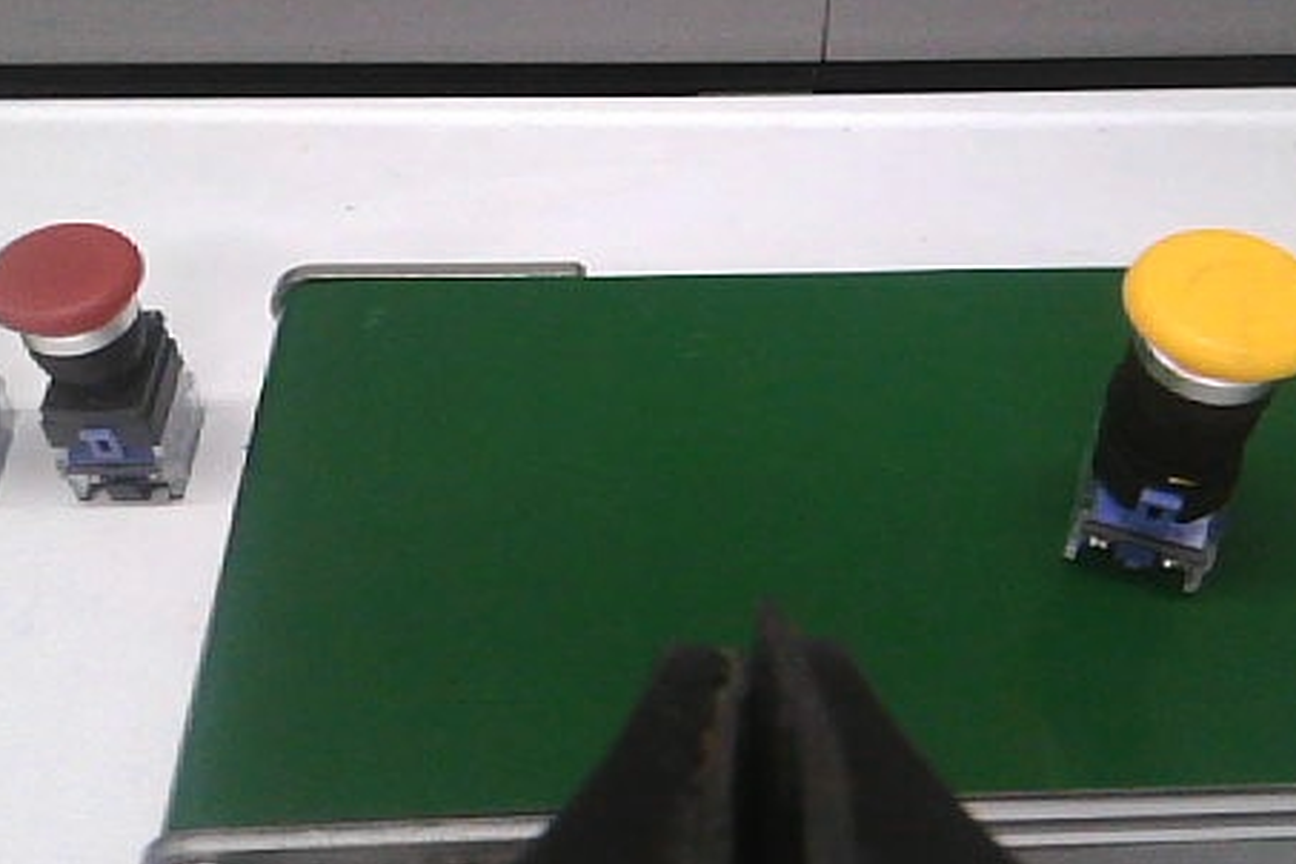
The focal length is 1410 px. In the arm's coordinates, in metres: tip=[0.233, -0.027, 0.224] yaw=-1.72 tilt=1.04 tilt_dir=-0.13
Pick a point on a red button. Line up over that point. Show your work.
Red button: at (61, 281)
Going straight down, the gripper lands: below the image
Gap right in the image: about -0.169 m
Gap up in the image: about 0.198 m
Image right, in the arm's axes = (cos(yaw), sin(yaw)) = (cos(-1.72), sin(-1.72)) = (-0.149, -0.989)
Image up, in the arm's axes = (-sin(yaw), cos(yaw)) = (0.989, -0.149)
Move = gap right * image right + gap up * image up = -0.169 * (-0.149, -0.989) + 0.198 * (0.989, -0.149) = (0.221, 0.138) m
New position = tip + move = (0.233, -0.027) + (0.221, 0.138) = (0.454, 0.111) m
Distance to move = sqrt(0.221^2 + 0.138^2) = 0.261 m
Already lined up (within 0.02 m)? 0.261 >= 0.02, so no
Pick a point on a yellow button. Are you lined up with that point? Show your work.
Yellow button: at (1231, 304)
Going straight down, the gripper lands: below the image
Gap right in the image: about 0.092 m
Gap up in the image: about 0.140 m
Image right, in the arm's axes = (cos(yaw), sin(yaw)) = (cos(-1.72), sin(-1.72)) = (-0.149, -0.989)
Image up, in the arm's axes = (-sin(yaw), cos(yaw)) = (0.989, -0.149)
Move = gap right * image right + gap up * image up = 0.092 * (-0.149, -0.989) + 0.140 * (0.989, -0.149) = (0.125, -0.112) m
New position = tip + move = (0.233, -0.027) + (0.125, -0.112) = (0.358, -0.139) m
Distance to move = sqrt(0.125^2 + (-0.112)^2) = 0.168 m
Lined up (within 0.02 m)? 0.168 >= 0.02, so no
